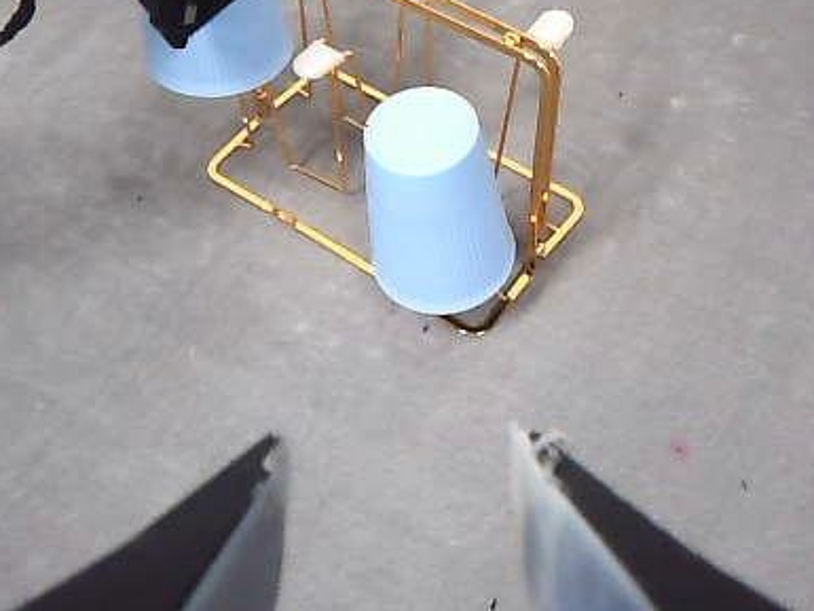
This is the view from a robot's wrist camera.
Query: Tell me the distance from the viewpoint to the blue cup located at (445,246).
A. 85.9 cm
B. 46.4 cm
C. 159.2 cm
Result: B.
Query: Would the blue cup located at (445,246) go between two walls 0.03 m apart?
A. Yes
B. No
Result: B.
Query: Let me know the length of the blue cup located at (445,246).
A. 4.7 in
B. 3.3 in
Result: A.
